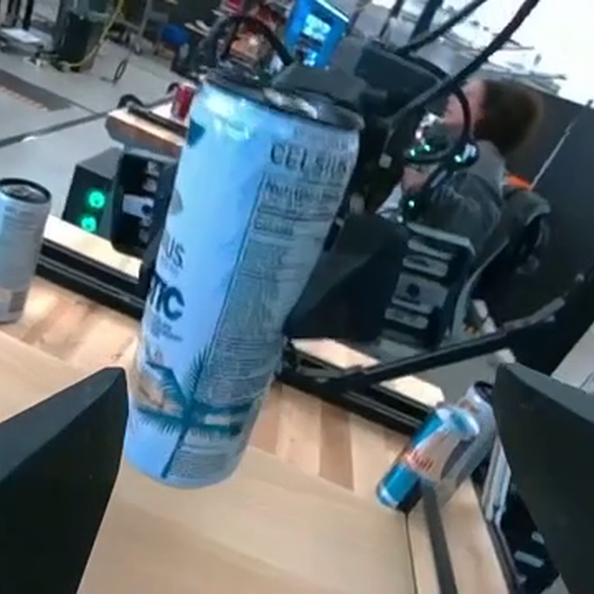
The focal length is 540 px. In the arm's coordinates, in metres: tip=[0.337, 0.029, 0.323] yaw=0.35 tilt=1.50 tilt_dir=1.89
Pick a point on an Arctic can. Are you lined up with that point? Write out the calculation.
Arctic can: at (268, 157)
Going straight down, the gripper lands: below the image
Offset right in the image ~ -0.021 m
Offset up in the image ~ 0.077 m
Image right, in the arm's axes = (cos(yaw), sin(yaw)) = (cos(0.35), sin(0.35)) = (0.939, 0.343)
Image up, in the arm's axes = (-sin(yaw), cos(yaw)) = (-0.343, 0.939)
Move = offset right * image right + offset up * image up = -0.021 * (0.939, 0.343) + 0.077 * (-0.343, 0.939) = (-0.046, 0.065) m
New position = tip + move = (0.337, 0.029) + (-0.046, 0.065) = (0.291, 0.094) m
Distance to move = sqrt((-0.046)**2 + 0.065**2) = 0.080 m
Lined up (within 0.02 m)? 0.080 >= 0.02, so no
